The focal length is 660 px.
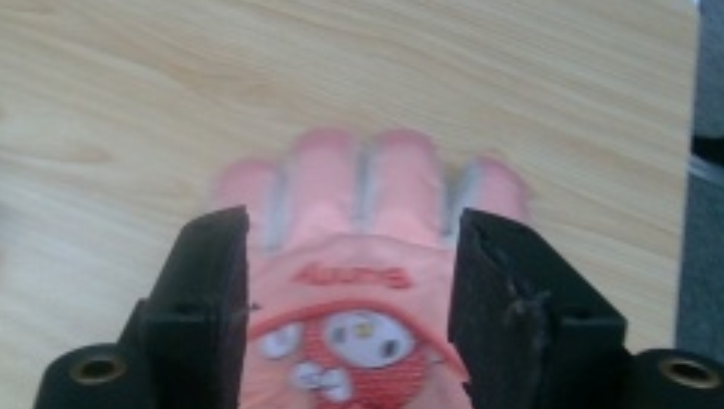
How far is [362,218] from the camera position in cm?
20.7

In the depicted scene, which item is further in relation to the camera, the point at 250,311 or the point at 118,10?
the point at 118,10

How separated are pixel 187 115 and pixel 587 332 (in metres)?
0.225

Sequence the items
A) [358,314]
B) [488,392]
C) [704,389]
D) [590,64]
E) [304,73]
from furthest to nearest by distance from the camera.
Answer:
[590,64]
[304,73]
[358,314]
[488,392]
[704,389]

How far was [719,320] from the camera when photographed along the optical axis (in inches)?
40.75

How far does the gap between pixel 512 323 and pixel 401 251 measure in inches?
4.45

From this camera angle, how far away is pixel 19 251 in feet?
0.721

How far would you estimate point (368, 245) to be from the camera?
0.197 m

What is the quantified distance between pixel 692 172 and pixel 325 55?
1.065 metres

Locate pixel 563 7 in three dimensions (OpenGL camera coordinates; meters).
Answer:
(0.104, 0.103, -0.361)

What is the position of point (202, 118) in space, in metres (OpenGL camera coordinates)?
(-0.067, 0.036, -0.271)

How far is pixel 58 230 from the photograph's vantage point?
0.228 m

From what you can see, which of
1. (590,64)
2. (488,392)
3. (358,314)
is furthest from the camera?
(590,64)

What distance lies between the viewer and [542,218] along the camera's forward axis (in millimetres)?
276

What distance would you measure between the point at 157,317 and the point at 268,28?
25.9 cm

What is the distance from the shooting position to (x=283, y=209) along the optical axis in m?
0.214

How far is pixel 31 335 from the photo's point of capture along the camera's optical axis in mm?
204

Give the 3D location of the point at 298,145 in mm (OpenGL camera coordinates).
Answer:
(-24, 21, -239)

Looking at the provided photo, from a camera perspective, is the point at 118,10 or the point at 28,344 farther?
the point at 118,10

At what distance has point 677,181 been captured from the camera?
0.994 ft

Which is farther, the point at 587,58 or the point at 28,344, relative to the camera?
the point at 587,58

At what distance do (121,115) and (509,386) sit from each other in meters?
0.223

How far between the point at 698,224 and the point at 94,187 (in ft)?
3.630
